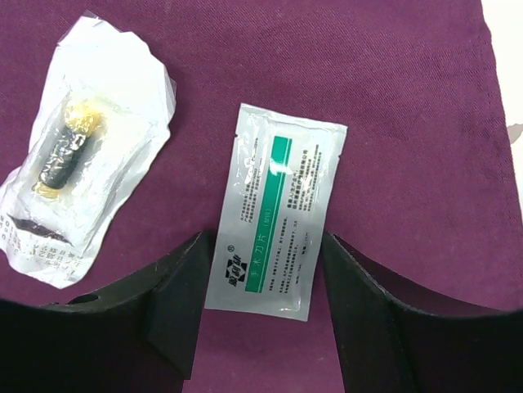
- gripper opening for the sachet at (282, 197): 1.9 inches
